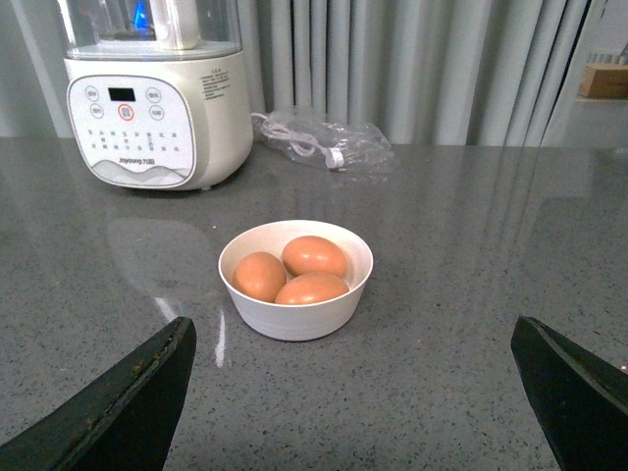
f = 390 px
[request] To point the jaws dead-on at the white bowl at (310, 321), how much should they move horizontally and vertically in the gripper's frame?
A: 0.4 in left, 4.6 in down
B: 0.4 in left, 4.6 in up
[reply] A: 0.4 in left, 4.6 in down
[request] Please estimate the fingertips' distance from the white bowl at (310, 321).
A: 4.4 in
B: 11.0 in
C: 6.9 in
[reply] C: 6.9 in
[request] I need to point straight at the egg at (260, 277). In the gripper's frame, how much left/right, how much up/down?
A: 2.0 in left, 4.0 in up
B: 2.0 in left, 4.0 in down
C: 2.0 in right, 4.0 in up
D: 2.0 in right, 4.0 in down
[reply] B: 2.0 in left, 4.0 in down
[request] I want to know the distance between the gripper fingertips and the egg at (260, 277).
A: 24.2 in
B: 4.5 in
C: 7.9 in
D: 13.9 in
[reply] C: 7.9 in
